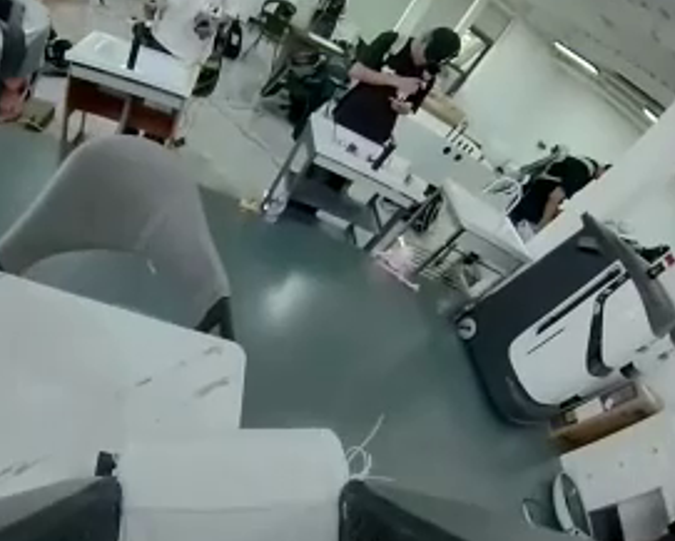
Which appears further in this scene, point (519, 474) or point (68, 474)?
point (519, 474)

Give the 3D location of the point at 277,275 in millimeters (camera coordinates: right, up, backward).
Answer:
(-282, -23, -1786)

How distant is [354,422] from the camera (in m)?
1.504

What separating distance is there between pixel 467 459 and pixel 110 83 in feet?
8.066

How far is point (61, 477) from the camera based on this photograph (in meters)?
0.291

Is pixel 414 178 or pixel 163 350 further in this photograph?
pixel 414 178

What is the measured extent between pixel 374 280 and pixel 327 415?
3.106 feet

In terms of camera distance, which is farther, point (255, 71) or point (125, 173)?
point (255, 71)

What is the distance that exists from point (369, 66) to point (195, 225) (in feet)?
5.699

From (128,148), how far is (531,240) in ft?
8.618

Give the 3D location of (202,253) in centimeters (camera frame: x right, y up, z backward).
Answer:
(-27.8, 3.9, -75.0)

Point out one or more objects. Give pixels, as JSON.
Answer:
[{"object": "roll", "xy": [227, 502]}]

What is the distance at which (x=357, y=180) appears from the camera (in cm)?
197.0

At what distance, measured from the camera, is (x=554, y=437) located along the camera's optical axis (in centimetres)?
231.0

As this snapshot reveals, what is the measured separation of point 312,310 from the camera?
1770mm

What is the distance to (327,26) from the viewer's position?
516.6 centimetres

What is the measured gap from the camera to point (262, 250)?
1.838m

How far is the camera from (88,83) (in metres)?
1.497
